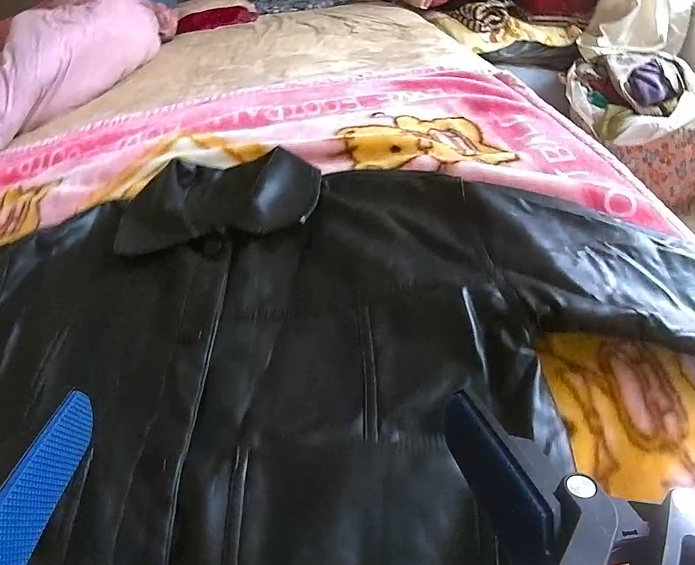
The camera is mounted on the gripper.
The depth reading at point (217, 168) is forty-eight centimetres.
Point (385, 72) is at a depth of seventy-five centimetres.
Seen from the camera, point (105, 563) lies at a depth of seventeen centimetres.
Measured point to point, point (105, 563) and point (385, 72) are eighty-two centimetres apart.
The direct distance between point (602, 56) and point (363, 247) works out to one hundred forty-eight centimetres.
